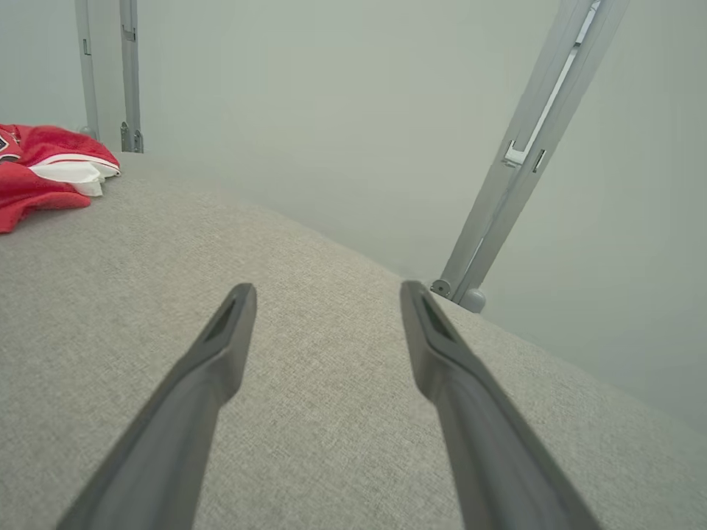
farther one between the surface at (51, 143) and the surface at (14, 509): The surface at (51, 143).
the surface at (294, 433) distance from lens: 8.1 inches.
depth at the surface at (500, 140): 20.5 inches.
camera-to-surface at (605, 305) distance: 21.2 inches.
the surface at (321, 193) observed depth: 26.6 inches.
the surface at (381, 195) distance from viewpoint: 24.6 inches.
